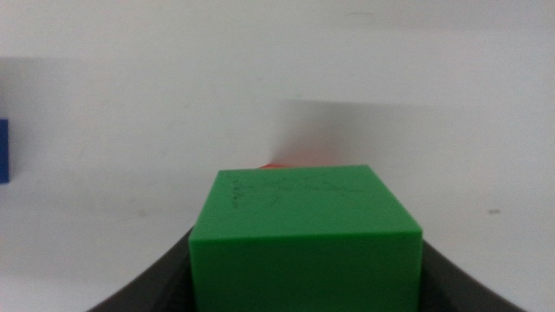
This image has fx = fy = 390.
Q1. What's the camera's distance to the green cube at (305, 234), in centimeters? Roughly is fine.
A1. 8 cm

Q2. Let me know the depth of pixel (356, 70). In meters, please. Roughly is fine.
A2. 0.27 m

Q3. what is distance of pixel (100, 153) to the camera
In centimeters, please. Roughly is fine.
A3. 29 cm

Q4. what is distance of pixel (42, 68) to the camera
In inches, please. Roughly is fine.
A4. 11 in

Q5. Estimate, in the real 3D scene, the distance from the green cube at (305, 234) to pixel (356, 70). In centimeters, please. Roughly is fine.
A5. 20 cm

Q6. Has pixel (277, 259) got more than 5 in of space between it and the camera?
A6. no

